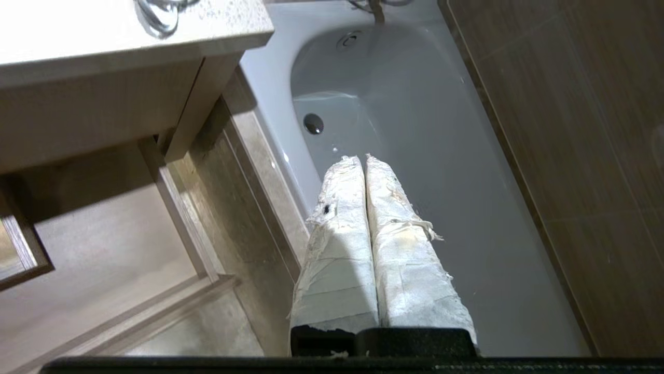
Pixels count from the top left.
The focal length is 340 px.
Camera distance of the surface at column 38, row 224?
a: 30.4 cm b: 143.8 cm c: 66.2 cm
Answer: c
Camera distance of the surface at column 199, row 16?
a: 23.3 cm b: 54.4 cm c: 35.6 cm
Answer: c
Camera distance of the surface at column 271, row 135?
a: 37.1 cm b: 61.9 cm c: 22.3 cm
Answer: b
